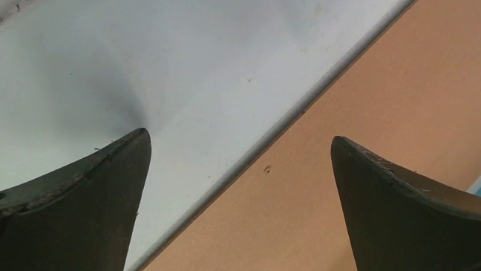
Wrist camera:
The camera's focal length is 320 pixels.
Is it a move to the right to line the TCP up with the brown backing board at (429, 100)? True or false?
True
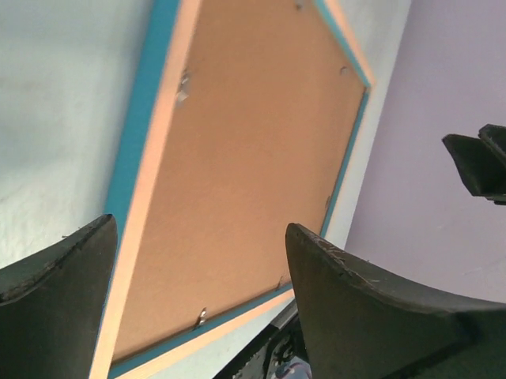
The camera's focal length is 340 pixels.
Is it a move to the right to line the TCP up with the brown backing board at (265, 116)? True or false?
True
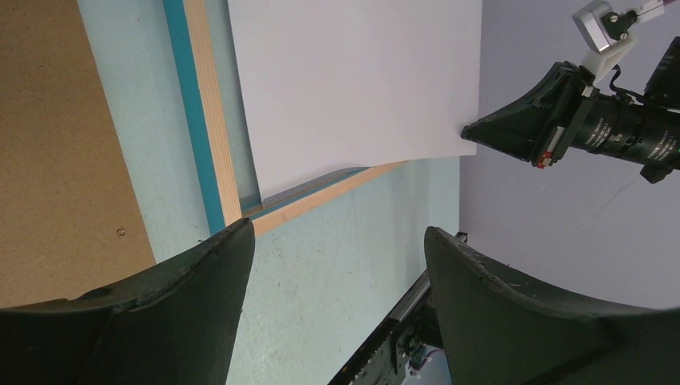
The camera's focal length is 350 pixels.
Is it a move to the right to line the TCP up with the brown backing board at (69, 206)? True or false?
False
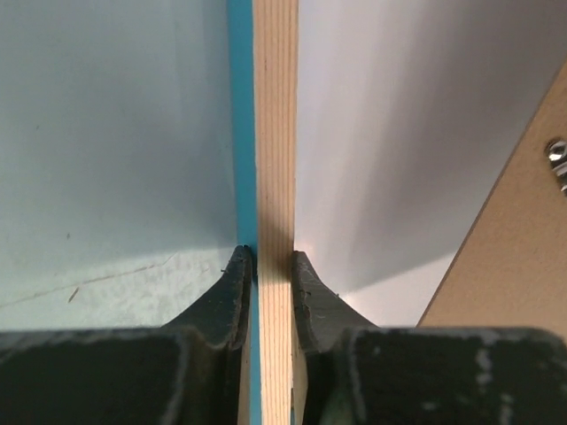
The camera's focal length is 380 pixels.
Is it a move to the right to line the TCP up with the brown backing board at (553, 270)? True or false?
True
